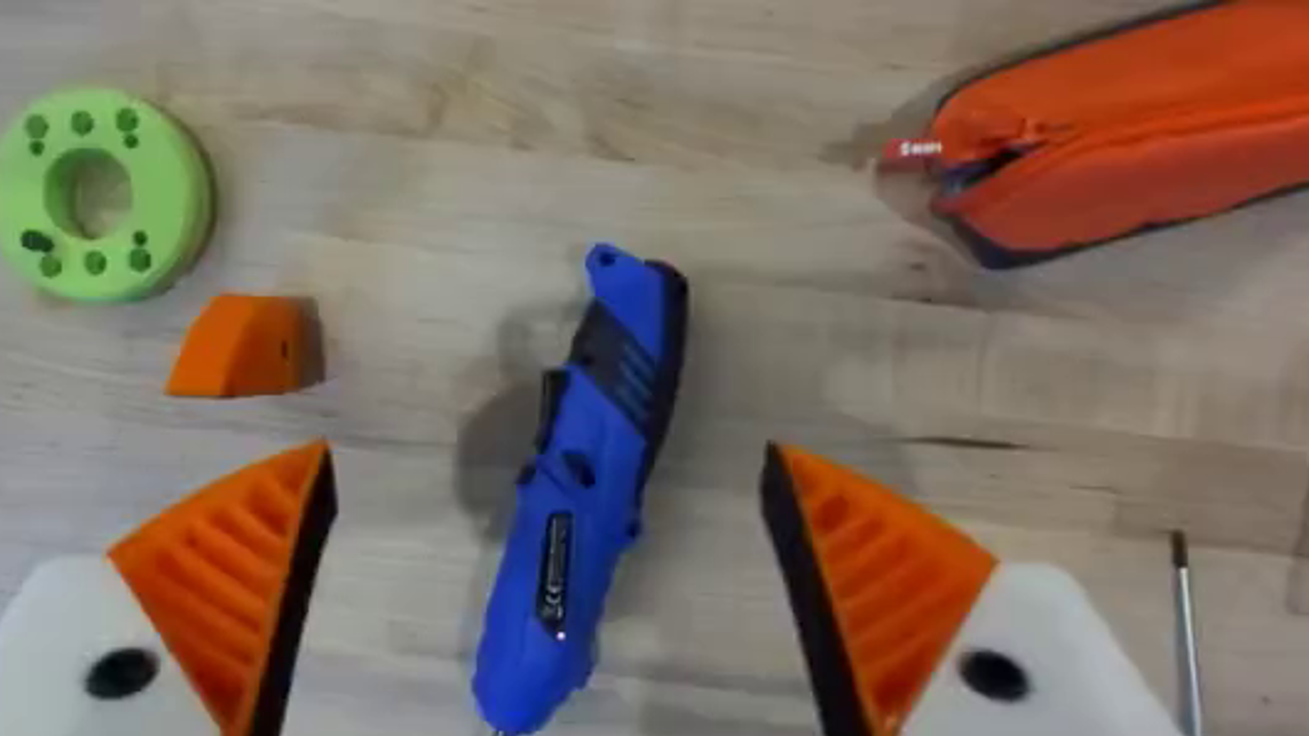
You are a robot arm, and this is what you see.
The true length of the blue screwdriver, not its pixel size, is 19.7 cm.
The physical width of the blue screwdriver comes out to 5.1 cm.
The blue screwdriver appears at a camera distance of 35.6 cm.
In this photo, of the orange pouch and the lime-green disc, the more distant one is the lime-green disc.
